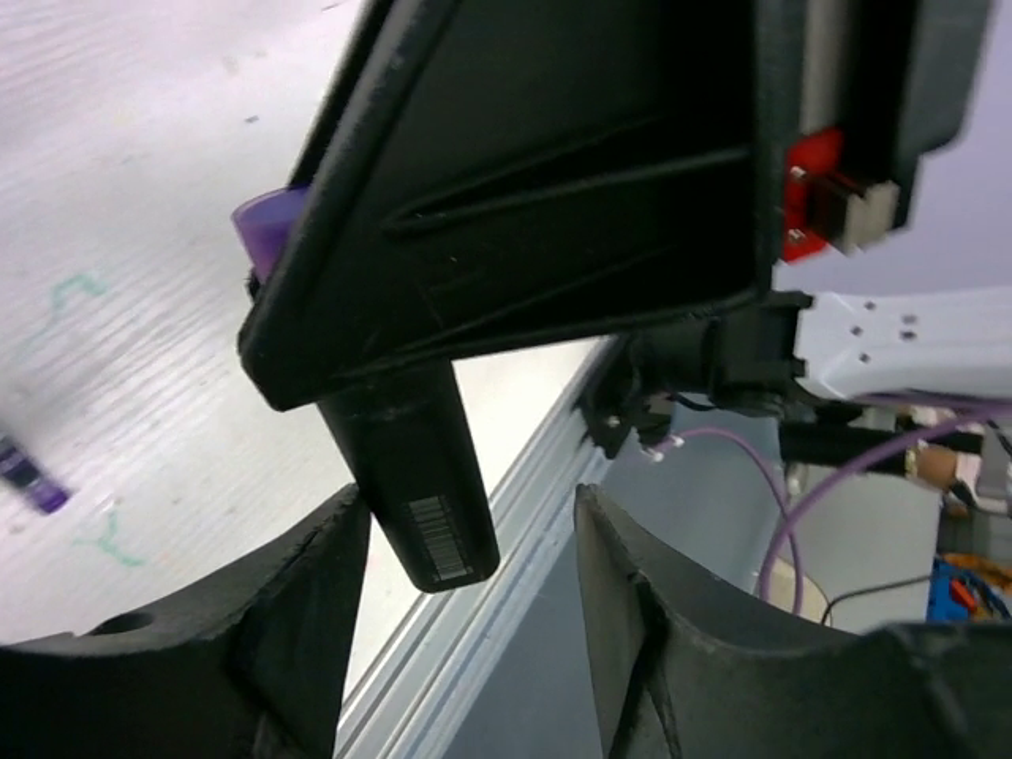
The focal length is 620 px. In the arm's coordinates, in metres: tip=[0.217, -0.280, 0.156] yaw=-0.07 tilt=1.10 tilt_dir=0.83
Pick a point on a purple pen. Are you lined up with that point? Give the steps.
Purple pen: pixel (19, 470)
Going straight down, the gripper lands at: (193, 426)
Error right in the image ≈ -0.058 m
Error up in the image ≈ -0.007 m
Image right, in the arm's axes = (cos(yaw), sin(yaw)) = (cos(-0.07), sin(-0.07)) = (0.998, -0.070)
Image up, in the arm's axes = (-sin(yaw), cos(yaw)) = (0.070, 0.998)
Move = error right * image right + error up * image up = -0.058 * (0.998, -0.070) + (-0.007) * (0.070, 0.998) = (-0.058, -0.003) m
Goal = tip + move = (0.217, -0.280) + (-0.058, -0.003) = (0.159, -0.283) m
Distance to move = sqrt((-0.058)^2 + (-0.003)^2) = 0.058 m
Lined up (within 0.02 m)? 0.058 >= 0.02, so no
